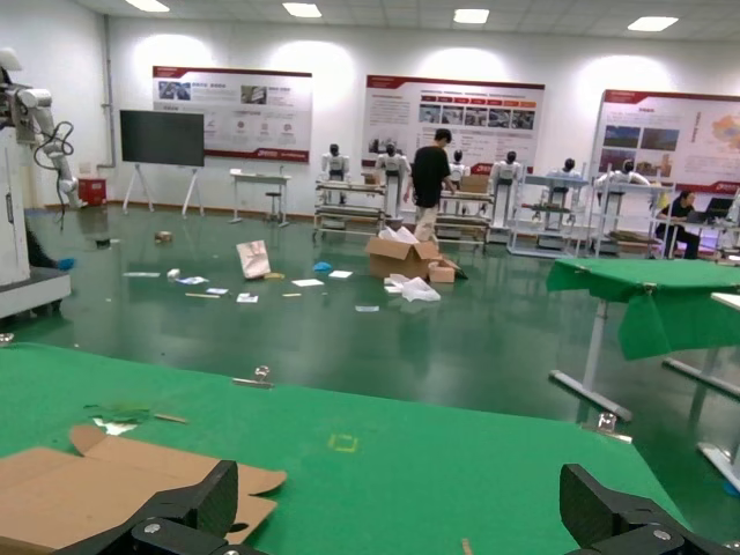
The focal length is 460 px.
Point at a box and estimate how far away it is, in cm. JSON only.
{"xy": [391, 257], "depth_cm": 428.0}
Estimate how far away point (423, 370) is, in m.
2.65
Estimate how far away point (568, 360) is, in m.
2.88
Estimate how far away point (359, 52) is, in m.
6.32
